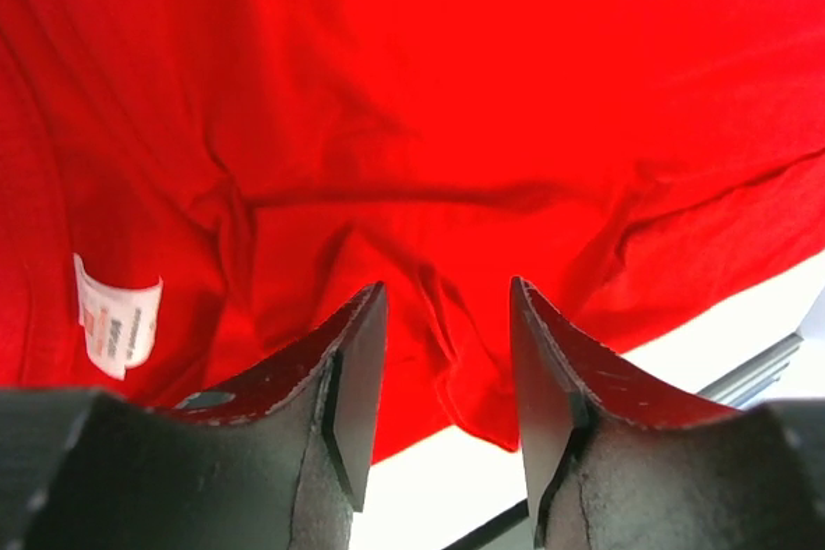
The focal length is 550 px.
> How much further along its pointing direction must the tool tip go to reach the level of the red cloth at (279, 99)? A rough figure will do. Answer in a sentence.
It's 3 cm.
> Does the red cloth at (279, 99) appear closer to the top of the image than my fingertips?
Yes.
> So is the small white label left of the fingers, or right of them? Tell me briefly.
Left, judging by the image.
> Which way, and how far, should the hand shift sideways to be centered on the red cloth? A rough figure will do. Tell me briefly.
About 4 cm left, I think.
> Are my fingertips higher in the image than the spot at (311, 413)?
Yes.
